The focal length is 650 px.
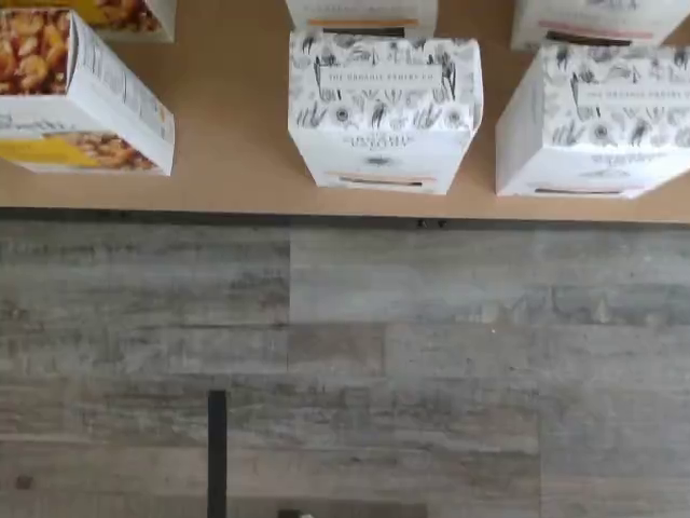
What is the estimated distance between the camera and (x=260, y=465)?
2.121ft

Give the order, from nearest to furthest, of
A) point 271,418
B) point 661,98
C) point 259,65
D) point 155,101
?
point 661,98 → point 155,101 → point 259,65 → point 271,418

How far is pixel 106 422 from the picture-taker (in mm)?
658

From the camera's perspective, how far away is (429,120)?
0.410 m

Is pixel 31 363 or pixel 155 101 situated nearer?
pixel 155 101

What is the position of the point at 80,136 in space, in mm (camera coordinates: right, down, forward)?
(-200, -98, 477)

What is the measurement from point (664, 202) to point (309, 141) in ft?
1.106

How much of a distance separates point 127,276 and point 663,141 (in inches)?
19.99

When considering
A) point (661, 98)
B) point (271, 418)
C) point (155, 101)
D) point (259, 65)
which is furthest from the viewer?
point (271, 418)

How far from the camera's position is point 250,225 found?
26.36 inches

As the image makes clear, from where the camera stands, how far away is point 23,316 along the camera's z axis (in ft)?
2.207

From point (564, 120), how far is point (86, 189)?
1.401 ft

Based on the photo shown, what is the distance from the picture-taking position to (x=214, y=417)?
2.141ft

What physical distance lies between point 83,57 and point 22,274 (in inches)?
13.42

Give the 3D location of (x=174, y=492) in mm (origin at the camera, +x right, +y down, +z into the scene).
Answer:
(-178, 219, 648)

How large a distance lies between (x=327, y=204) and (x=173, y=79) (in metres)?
0.187

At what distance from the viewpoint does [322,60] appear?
41.4cm

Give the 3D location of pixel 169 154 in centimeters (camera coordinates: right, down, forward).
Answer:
(-16.7, -10.5, 59.2)

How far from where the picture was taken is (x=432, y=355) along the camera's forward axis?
2.124 feet

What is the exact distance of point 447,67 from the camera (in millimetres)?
404

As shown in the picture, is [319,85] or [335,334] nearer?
[319,85]

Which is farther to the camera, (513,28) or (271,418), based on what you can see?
(271,418)

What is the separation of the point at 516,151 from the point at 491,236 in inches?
6.91
